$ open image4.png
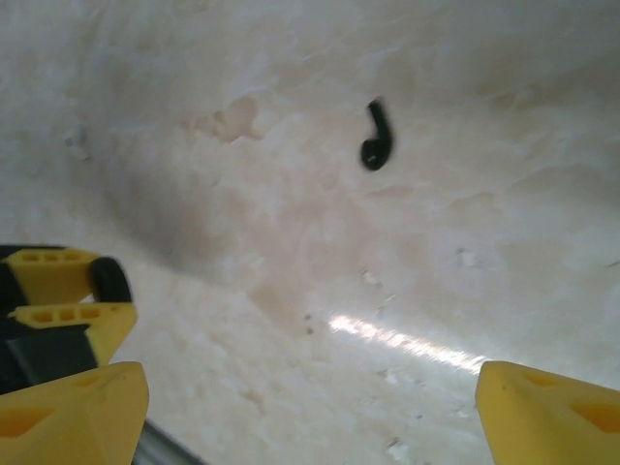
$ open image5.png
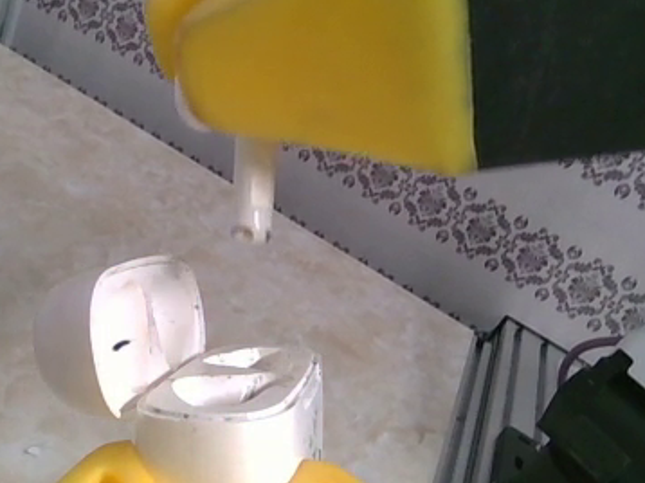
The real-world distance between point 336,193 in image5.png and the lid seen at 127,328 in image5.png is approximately 29 inches.
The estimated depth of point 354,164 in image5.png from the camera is 32 inches.
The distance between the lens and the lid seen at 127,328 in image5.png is 4 inches.
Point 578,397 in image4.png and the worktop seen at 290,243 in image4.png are 7 inches apart.
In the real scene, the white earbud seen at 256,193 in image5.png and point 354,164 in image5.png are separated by 28 inches, point to point.
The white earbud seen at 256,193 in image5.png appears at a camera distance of 4 inches.
